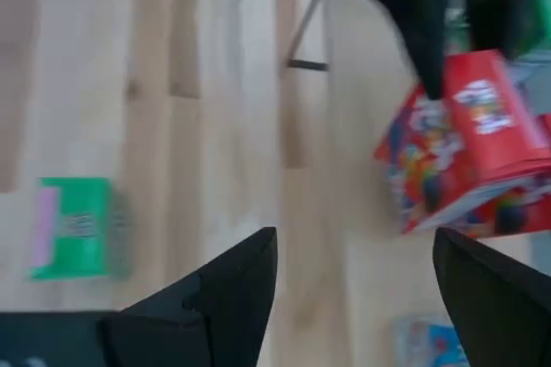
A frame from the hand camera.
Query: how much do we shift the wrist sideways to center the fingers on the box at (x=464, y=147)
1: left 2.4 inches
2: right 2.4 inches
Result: 2
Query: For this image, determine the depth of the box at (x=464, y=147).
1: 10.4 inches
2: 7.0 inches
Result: 2
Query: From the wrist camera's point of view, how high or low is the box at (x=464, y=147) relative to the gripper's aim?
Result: Up 0.4 inches.
